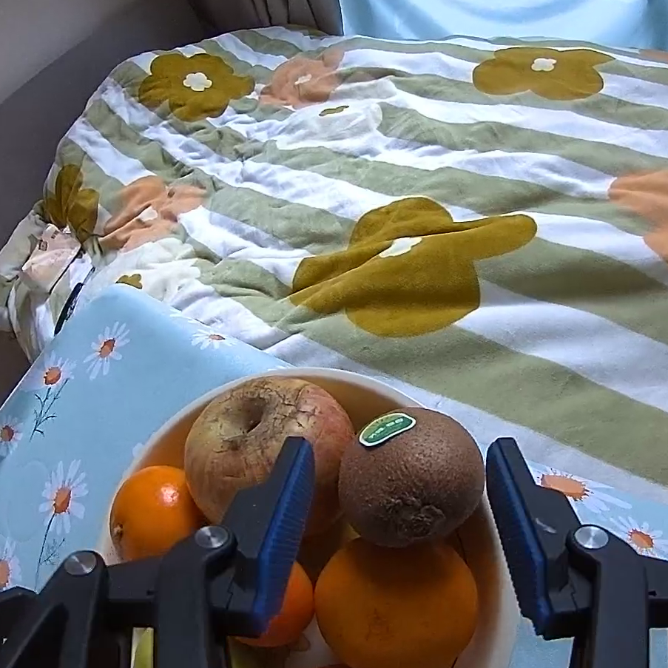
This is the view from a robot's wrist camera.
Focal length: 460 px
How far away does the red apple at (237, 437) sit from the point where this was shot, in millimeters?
157 millimeters

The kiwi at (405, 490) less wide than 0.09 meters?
yes

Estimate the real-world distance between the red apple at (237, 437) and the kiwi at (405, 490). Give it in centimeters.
7.0 centimeters

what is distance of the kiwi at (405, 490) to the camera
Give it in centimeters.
12.3 centimeters

